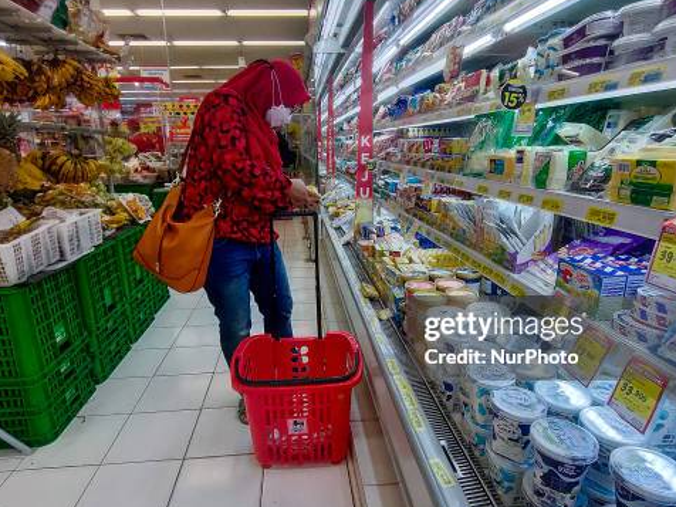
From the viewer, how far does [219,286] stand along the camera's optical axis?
70.9 inches

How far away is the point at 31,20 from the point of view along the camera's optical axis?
208 centimetres

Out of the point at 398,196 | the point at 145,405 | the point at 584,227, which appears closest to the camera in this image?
the point at 584,227

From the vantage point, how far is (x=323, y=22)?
340cm

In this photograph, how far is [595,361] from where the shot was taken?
90 centimetres

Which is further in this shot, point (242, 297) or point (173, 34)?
point (173, 34)

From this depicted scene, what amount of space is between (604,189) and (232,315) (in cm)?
147

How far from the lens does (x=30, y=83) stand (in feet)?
7.70

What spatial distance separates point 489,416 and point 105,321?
7.13 ft

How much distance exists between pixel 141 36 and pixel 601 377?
11.0m

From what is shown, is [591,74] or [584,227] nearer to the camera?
[591,74]

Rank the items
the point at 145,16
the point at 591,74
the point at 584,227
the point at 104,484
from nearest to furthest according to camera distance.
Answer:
the point at 591,74
the point at 584,227
the point at 104,484
the point at 145,16

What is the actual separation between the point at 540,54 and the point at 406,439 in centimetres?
127

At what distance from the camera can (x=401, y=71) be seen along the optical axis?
251cm

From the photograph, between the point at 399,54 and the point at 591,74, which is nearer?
the point at 591,74

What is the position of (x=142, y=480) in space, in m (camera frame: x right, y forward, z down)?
(-0.81, 1.74, 0.94)

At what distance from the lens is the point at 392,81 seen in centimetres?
265

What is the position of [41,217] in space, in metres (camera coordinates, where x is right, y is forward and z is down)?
(-1.46, 2.00, -0.18)

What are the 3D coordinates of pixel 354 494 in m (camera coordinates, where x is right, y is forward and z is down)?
(0.06, 1.67, 0.95)

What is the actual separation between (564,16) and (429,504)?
5.41ft

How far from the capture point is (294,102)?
1.74m

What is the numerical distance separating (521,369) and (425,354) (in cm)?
48

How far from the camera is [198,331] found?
10.1 ft
